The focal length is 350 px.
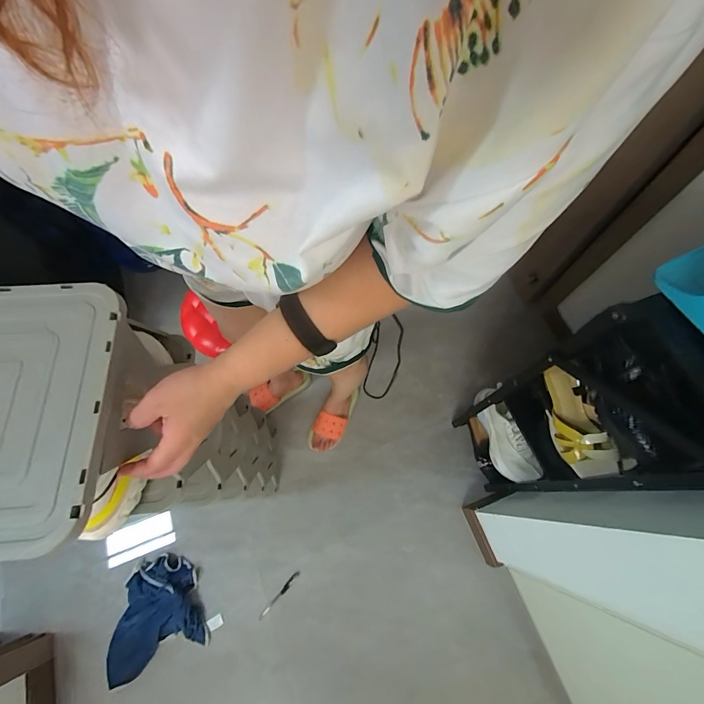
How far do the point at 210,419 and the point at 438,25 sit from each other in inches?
13.03

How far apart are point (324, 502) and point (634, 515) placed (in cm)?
79.2

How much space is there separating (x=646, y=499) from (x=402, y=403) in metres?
0.744

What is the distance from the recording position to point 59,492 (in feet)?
0.977

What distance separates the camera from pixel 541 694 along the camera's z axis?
890 millimetres

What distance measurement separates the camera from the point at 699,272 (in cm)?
48.6

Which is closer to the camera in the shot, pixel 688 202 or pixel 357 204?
pixel 357 204

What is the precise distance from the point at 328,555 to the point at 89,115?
44.46 inches

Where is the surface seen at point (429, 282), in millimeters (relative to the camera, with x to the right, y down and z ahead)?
(58, -52, 263)

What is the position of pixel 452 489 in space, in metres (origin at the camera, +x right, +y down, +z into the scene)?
(0.314, 0.428, 1.093)

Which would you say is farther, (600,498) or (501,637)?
(501,637)

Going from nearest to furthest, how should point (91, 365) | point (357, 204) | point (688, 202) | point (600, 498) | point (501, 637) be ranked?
point (357, 204)
point (91, 365)
point (600, 498)
point (688, 202)
point (501, 637)

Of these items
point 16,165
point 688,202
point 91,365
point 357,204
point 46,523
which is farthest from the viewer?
point 688,202

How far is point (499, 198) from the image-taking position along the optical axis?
0.437ft

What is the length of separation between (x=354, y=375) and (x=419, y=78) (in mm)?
777

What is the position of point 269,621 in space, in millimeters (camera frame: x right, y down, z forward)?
(-227, 742, 963)

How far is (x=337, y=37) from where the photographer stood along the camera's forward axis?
0.119 meters

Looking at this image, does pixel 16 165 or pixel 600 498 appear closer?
pixel 16 165

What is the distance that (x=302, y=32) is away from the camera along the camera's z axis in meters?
0.123

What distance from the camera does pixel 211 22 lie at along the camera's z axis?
125mm

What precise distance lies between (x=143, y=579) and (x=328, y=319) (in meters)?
1.108

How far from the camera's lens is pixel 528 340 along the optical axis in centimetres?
127.7

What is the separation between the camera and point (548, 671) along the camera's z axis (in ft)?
3.128
